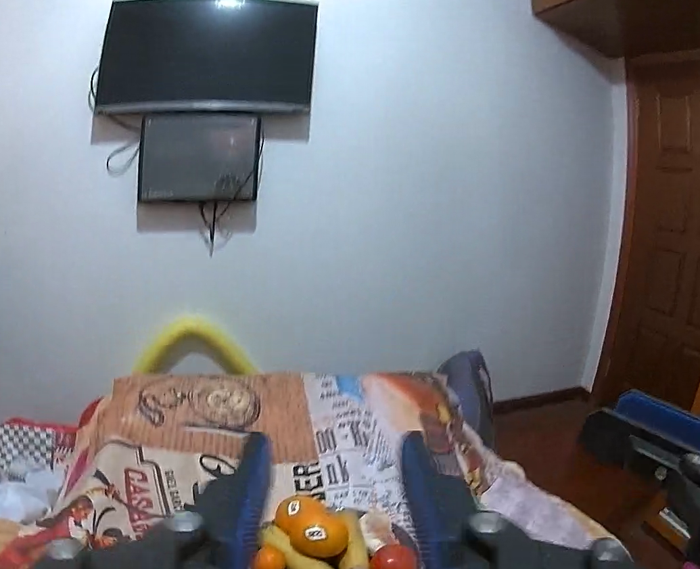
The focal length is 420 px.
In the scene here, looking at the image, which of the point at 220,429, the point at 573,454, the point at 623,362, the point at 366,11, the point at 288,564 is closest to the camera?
the point at 288,564

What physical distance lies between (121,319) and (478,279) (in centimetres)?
144.3

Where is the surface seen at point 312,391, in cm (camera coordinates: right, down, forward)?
(-7.3, 20.4, 77.8)

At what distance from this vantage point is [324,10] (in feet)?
4.350

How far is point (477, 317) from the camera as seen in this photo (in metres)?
1.802

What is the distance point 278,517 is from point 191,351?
3.551 feet

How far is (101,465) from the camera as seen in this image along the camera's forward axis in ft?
1.462

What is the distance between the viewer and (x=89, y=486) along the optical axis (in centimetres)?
39.5

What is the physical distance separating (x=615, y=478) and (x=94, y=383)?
2.186 m

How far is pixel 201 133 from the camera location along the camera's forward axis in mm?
1221

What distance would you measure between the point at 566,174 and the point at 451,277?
2.795 ft

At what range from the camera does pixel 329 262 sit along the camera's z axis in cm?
152.4

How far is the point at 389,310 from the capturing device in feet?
5.395

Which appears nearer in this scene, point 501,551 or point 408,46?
point 501,551

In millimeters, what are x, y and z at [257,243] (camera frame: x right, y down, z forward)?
(-321, -148, 1427)

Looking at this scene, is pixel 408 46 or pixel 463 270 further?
pixel 463 270

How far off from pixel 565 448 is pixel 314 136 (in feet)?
5.705

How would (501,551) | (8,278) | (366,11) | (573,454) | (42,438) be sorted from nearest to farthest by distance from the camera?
(501,551)
(42,438)
(8,278)
(366,11)
(573,454)

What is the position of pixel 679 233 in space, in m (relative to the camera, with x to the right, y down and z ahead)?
(1.613, -0.311, 1.563)

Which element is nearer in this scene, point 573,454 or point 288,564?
point 288,564

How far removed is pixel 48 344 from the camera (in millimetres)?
1210

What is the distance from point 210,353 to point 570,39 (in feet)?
7.581

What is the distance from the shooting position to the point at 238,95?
124.0cm
